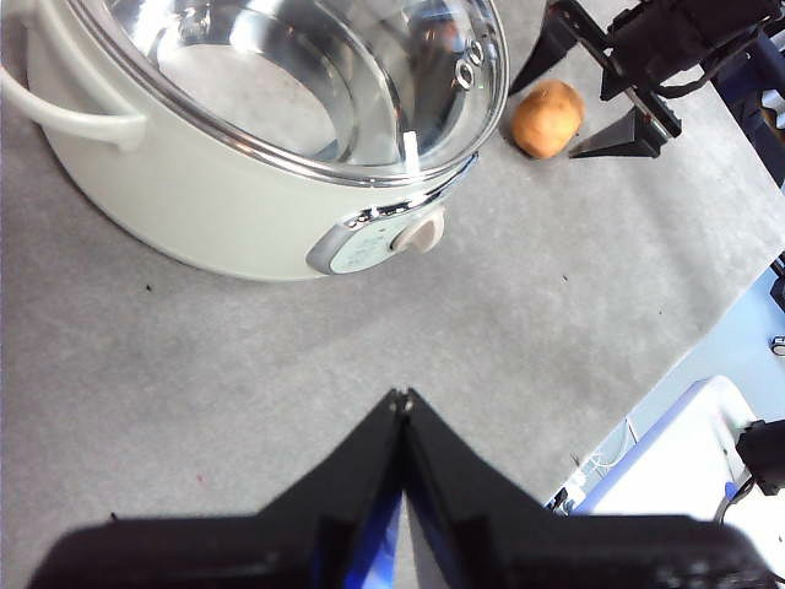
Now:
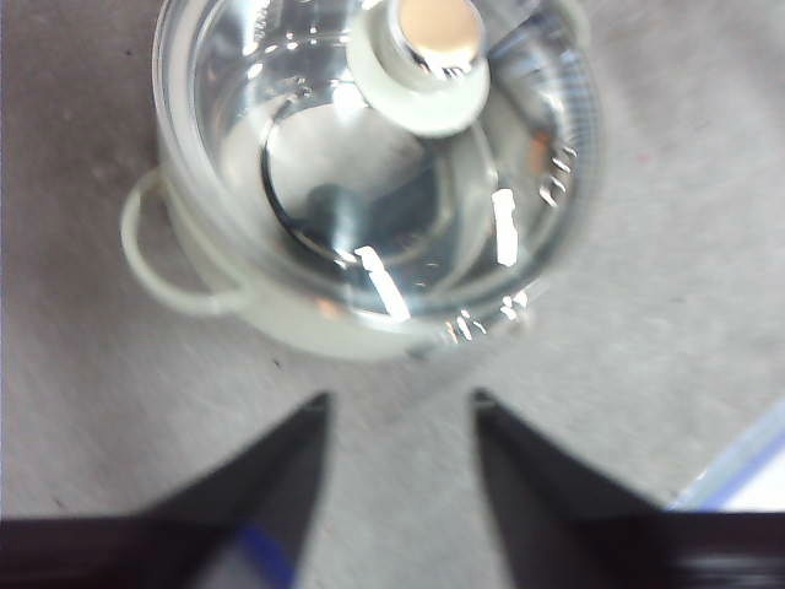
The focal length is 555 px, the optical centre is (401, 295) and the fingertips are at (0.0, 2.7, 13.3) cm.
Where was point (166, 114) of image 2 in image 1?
out of view
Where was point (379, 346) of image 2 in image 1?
[283, 237]
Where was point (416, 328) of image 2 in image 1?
[326, 190]
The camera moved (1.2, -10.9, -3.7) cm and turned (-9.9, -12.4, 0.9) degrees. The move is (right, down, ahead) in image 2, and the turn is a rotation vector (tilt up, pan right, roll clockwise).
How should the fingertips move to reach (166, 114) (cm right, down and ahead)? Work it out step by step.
Match in image 1: out of view, so can't triangulate
Depth ≈ 25.9 cm
Right of the camera = (x - centre x) × depth / focal length = (166 - 401) × 25.9 / 555 = -11.0 cm
Down from the camera = (y - centre y) × depth / focal length = (114 - 295) × 25.9 / 555 = -8.4 cm
Offset = (right, down, depth) - fingertips = (-11.0, -8.4, 25.9) - (0.0, 2.7, 13.3) = (-11.0, -11.1, 12.6) cm
If I closed now, would that point be between the fingertips? no
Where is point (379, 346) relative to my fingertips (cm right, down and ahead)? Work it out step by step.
Match in image 1: (283, 237)
Lens distortion: small
Without the rotation = (283, 237) rotated by (9.9, 12.4, -0.9) degrees = (402, 140)
Parallax in y = 140 - 346 = -206 px
Pixels from centre = 140 - 295 = -155 px
Depth = (focal length × move down - pixels from centre × move ahead) / parallax = (555 × (-10.9) - (-155) × (-3.7)) / (-206) = (-6049.5 - 573.5) / (-206) = -6623 / (-206) = 32.2 cm
Right of the camera = (x - centre x) × depth / focal length = (379 - 401) × 32.2 / 555 = -1.3 cm
Down from the camera = (y - centre y) × depth / focal length = (346 - 295) × 32.2 / 555 = 3.0 cm
Offset = (right, down, depth) - fingertips = (-1.3, 3.0, 32.2) - (0.0, 2.7, 13.3) = (-1.3, 0.3, 18.9) cm
If I closed now, would that point be between the fingertips? no
